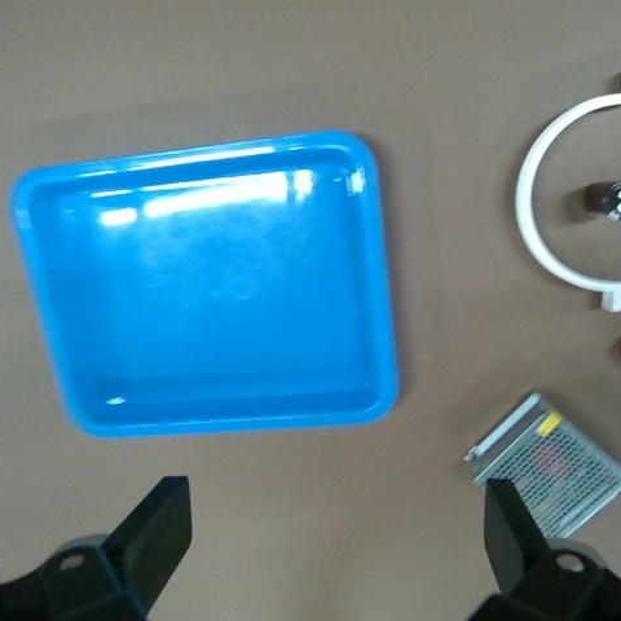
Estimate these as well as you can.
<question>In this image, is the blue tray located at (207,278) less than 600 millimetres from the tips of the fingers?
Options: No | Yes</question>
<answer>Yes</answer>
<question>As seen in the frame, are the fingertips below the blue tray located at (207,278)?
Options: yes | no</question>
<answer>yes</answer>
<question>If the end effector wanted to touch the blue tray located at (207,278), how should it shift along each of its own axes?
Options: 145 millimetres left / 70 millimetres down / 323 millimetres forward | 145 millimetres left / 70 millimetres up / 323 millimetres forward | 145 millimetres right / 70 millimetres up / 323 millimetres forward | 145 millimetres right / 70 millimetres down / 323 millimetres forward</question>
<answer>145 millimetres left / 70 millimetres up / 323 millimetres forward</answer>
